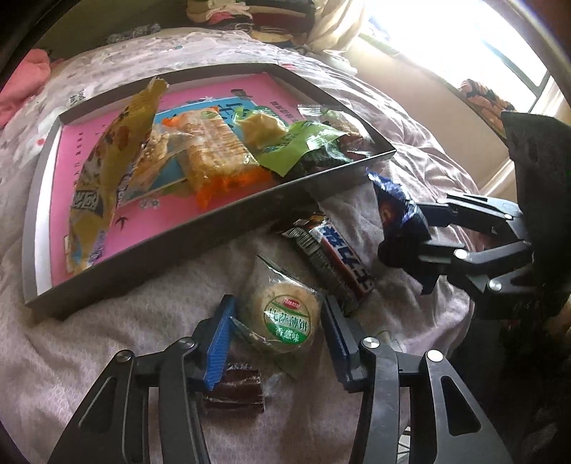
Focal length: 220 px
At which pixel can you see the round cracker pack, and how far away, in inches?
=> [282, 318], 3.9 inches
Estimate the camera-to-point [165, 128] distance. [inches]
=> 5.0 inches
